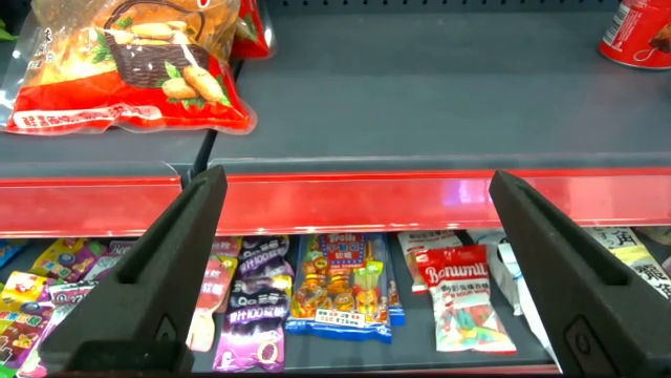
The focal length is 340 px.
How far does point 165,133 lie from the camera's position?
0.244 m

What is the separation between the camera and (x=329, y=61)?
0.335 metres

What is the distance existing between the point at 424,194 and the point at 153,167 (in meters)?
0.179

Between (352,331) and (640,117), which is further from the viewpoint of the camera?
(352,331)

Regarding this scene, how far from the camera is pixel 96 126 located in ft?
0.799

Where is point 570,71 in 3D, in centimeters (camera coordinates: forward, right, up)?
(31.8, 22.1, 11.4)

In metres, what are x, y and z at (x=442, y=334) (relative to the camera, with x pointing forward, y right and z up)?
(0.540, 0.171, -0.223)

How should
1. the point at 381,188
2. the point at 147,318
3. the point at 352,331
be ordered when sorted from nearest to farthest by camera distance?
the point at 147,318 → the point at 381,188 → the point at 352,331

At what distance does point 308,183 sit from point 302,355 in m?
0.416

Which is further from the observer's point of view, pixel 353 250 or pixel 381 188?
pixel 353 250

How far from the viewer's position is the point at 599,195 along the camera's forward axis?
22.9 centimetres

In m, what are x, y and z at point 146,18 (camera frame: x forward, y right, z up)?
(0.232, -0.129, 0.120)

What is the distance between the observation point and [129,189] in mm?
219

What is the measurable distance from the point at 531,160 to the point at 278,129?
17.7 centimetres

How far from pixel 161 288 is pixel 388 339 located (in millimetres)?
524

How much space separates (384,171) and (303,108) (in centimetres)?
9.2

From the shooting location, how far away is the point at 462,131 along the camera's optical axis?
25.1 cm

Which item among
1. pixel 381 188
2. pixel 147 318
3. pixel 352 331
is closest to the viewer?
pixel 147 318

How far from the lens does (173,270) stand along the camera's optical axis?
8.1 cm

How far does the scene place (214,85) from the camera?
24.1 centimetres

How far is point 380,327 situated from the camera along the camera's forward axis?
542 millimetres

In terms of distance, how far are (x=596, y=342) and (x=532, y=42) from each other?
0.380 meters
